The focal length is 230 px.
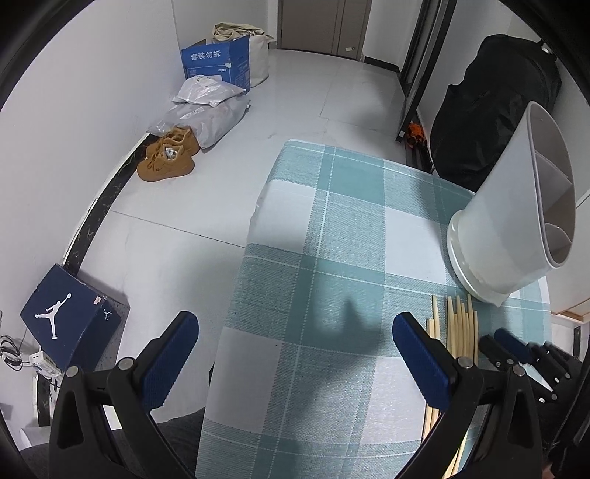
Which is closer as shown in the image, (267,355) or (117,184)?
(267,355)

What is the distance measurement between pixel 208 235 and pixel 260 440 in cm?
62.3

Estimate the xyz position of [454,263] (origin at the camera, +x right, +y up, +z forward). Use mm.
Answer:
(155, -11, 179)

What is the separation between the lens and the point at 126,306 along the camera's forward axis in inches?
20.98

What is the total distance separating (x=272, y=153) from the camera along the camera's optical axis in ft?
2.74

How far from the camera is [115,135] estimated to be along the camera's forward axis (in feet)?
1.98

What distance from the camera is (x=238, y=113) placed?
88.2 centimetres

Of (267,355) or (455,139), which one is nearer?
(267,355)

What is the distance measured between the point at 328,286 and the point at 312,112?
1103 millimetres

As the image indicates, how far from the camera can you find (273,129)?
909 millimetres

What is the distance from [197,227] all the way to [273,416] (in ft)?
2.12

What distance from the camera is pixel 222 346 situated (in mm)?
149

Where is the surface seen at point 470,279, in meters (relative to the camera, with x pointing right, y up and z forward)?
(0.166, -0.026, 0.166)

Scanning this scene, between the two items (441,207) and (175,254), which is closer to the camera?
(441,207)

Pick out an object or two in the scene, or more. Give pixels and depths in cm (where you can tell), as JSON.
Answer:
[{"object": "blue shoebox", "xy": [70, 316]}, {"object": "pale floor", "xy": [332, 92], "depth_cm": 113.8}, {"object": "black bag", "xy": [494, 103]}]

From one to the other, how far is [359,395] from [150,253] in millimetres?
714

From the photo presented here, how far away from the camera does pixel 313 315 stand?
16.4cm

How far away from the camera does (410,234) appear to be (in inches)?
8.04
